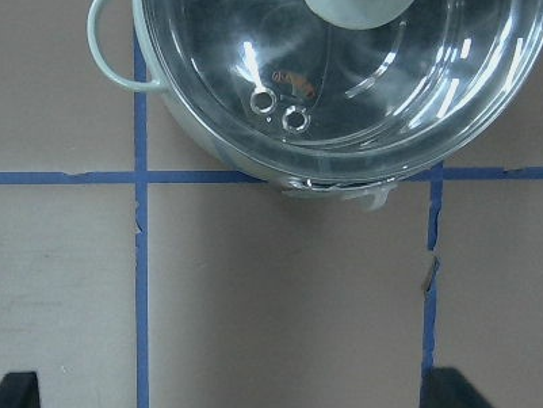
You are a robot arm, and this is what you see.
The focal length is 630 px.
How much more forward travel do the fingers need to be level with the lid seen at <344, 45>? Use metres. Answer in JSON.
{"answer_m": 0.327}
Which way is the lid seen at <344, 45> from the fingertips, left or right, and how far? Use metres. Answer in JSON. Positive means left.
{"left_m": -0.097}
